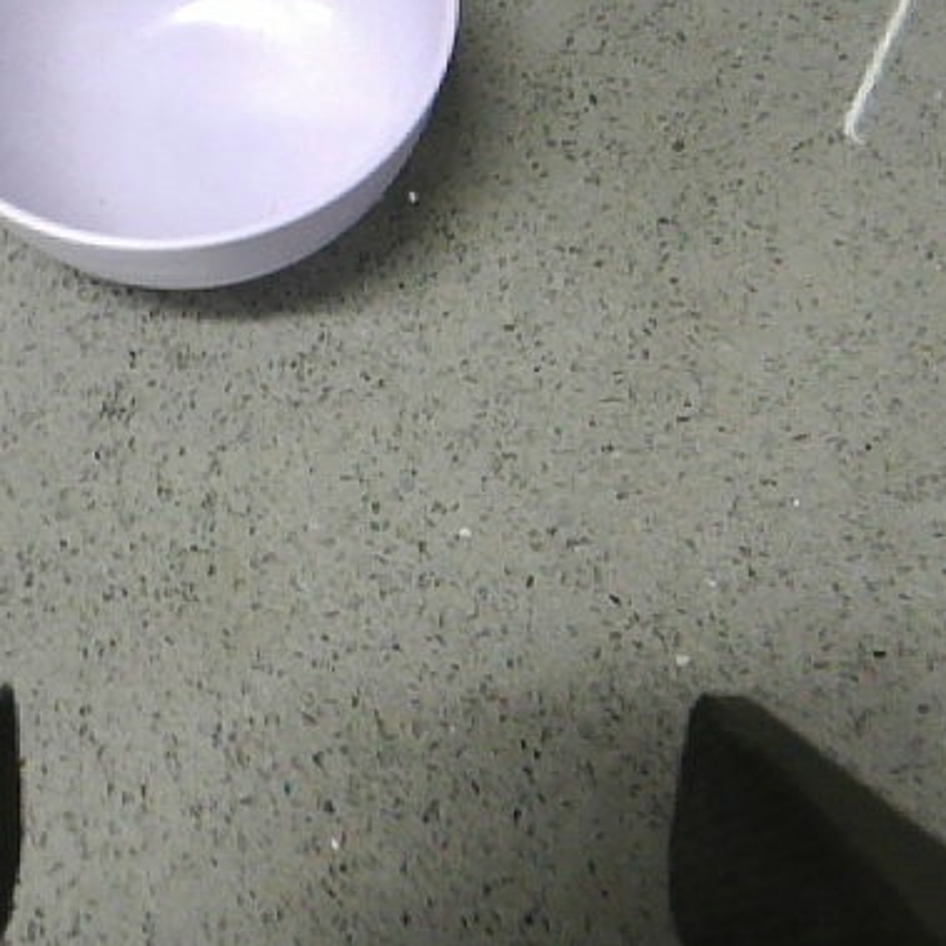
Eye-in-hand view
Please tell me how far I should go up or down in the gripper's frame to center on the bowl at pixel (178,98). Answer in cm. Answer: Up: 4.4 cm.
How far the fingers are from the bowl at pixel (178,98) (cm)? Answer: About 26.2 cm.
